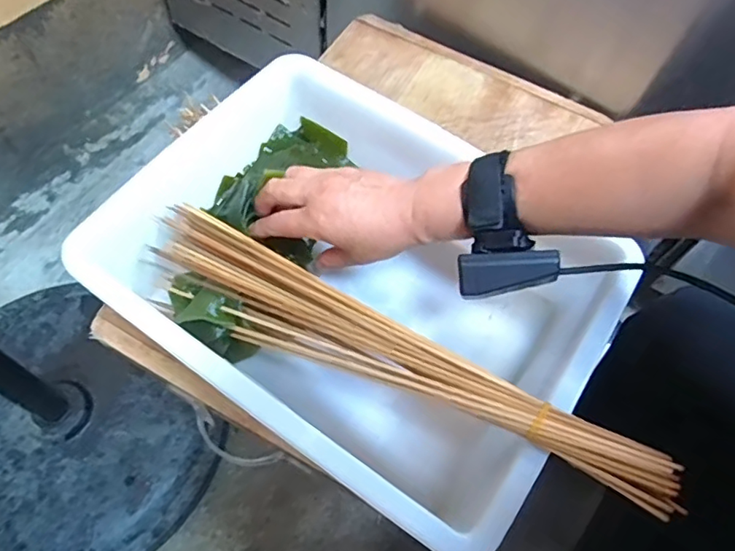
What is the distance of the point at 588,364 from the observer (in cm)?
39.2

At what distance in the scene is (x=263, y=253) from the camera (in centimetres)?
43.2

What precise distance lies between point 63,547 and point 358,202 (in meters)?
0.591

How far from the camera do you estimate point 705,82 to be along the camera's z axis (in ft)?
1.788

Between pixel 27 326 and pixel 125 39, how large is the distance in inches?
20.76

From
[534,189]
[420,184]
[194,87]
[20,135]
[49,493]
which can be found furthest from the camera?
[194,87]

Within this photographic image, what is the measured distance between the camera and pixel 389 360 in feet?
1.249

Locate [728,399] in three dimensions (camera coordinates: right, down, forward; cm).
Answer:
(25.9, 8.9, 39.9)

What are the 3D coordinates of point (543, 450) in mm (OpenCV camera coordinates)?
(109, 109, 345)

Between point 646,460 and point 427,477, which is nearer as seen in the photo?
point 646,460

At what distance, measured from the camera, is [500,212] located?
36.6 centimetres

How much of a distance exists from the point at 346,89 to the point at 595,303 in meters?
0.277

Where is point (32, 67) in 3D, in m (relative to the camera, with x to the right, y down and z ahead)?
(-0.512, -0.318, 0.849)

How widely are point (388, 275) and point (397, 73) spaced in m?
0.269

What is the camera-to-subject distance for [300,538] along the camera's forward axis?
2.451 ft

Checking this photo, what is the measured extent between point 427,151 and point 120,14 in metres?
0.756

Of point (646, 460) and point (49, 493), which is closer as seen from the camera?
point (646, 460)

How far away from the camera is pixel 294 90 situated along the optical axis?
499 millimetres

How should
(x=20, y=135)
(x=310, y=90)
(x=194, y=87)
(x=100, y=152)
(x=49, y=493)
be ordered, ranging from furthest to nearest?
(x=194, y=87), (x=100, y=152), (x=20, y=135), (x=49, y=493), (x=310, y=90)

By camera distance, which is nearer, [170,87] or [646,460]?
[646,460]

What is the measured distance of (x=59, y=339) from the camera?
2.644 feet

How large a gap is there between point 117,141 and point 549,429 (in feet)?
3.094

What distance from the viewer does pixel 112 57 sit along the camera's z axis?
98.6cm
